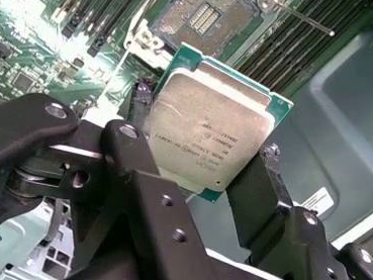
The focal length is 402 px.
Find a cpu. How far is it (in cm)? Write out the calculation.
Position in the image: (212, 129)
Endpoints: (153, 97), (254, 154)
Size in the image = sqrt((254 - 153)^2 + (154 - 97)^2) = 116 px
Physical size: about 4.4 cm
Distance = focal length * physical size / size in the image = 402 * 4.4 / 116 = 15.2 cm
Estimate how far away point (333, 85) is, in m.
0.28
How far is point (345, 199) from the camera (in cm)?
21.1
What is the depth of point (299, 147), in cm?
26.8
